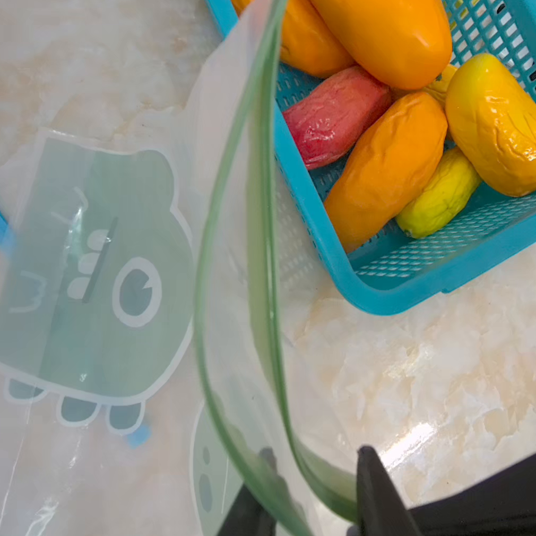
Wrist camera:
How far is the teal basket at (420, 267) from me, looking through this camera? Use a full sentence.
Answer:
Along the camera's viewing axis, the teal basket is 23.3cm out.
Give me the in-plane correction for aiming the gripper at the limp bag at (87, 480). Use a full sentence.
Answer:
In the plane perpendicular to the gripper's axis, the tool must move to align with the limp bag at (87, 480) by 14.8cm left and 12.9cm down.
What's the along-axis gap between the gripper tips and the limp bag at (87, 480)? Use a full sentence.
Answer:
To be level with the limp bag at (87, 480), the gripper must still advance 8.4cm.
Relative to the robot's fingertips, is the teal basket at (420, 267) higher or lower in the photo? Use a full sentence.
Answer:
In the photo, the teal basket at (420, 267) appears higher than the robot's fingertips.
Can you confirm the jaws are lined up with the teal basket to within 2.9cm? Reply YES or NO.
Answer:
NO
